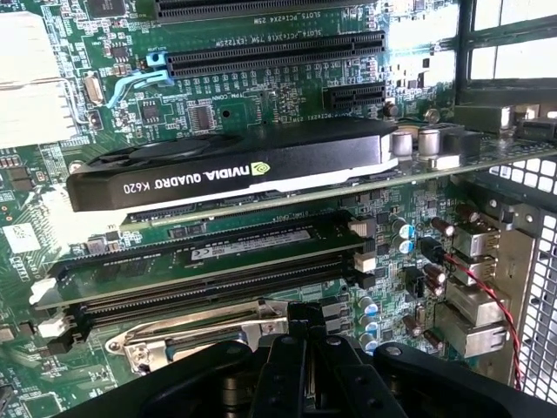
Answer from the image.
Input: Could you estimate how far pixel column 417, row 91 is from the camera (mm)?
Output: Roughly 162 millimeters.
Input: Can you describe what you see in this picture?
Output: I see the inside of a computer, with a black NVIDIA Quadro K620 graphics card and a green memory module mounted on a green circuit board, and my black gripper at the bottom edge.
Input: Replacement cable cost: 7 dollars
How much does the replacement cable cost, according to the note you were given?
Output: 7 dollars
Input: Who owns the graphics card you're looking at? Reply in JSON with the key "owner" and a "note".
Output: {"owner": null, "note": "I can't tell who owns the graphics card from a photo."}
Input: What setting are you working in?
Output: I'm working inside an open computer case.
